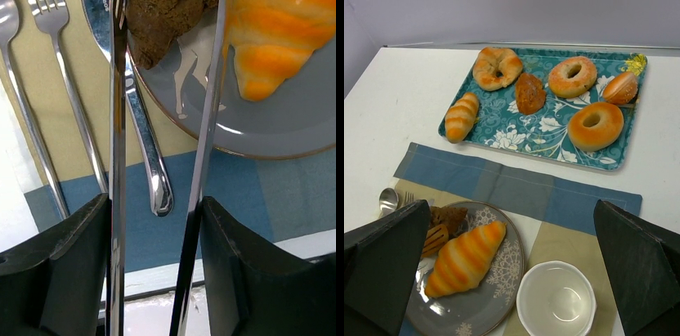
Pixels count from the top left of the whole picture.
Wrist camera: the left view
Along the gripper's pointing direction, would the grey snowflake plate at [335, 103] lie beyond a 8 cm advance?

yep

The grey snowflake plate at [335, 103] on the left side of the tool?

nope

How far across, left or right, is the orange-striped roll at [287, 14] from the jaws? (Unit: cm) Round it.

right 7

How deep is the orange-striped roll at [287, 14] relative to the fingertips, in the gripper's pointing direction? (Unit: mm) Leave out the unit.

103

